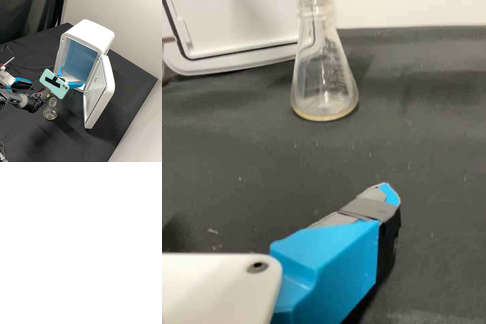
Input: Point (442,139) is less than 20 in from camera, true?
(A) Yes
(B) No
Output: (A) Yes
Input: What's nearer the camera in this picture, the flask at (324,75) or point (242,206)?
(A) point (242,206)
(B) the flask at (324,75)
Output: (A) point (242,206)
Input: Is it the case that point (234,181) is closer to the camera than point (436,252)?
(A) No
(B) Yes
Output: (A) No
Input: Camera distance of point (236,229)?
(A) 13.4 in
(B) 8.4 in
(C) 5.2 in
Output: (B) 8.4 in
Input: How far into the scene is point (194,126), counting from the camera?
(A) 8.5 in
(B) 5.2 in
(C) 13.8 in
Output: (C) 13.8 in
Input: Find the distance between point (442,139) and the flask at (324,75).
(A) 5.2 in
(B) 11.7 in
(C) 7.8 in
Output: (A) 5.2 in
